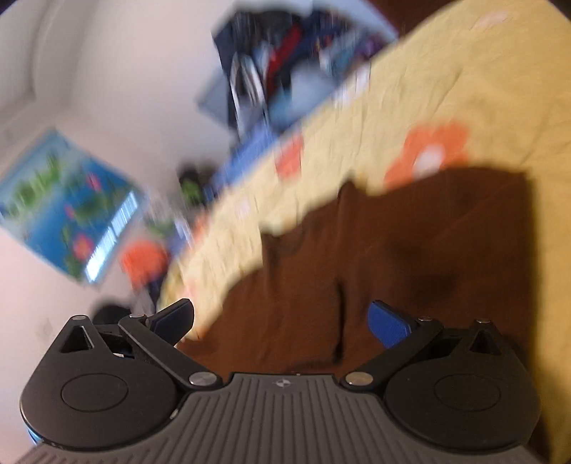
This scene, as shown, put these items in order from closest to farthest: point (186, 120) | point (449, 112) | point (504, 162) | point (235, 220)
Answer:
1. point (504, 162)
2. point (449, 112)
3. point (235, 220)
4. point (186, 120)

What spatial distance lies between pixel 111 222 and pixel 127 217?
0.183 metres

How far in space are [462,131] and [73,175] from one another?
298.0cm

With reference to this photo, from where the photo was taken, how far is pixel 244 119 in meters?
1.745

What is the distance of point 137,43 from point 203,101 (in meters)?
0.988

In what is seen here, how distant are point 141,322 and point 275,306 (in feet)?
0.671

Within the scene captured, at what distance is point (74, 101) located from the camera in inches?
85.65

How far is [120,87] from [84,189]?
1173 mm

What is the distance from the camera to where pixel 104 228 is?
82.00 inches

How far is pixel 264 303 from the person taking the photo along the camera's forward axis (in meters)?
0.301

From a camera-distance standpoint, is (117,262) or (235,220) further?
(117,262)

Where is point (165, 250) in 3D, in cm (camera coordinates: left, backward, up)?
(71.3, -150.8, -6.8)

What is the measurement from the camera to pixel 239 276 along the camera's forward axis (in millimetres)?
399

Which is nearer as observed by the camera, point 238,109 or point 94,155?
point 238,109

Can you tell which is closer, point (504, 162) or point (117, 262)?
point (504, 162)

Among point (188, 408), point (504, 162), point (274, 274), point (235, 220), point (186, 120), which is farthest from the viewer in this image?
point (186, 120)

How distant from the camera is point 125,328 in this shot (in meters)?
0.075

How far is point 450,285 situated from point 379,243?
0.077 m

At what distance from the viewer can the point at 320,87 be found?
5.073 ft

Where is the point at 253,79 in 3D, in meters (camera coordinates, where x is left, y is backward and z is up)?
(0.193, -1.542, 1.071)

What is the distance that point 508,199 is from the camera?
0.118 meters

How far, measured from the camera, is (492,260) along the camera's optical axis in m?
0.114

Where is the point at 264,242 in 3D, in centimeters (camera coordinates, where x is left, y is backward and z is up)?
(2.3, -35.0, -0.5)
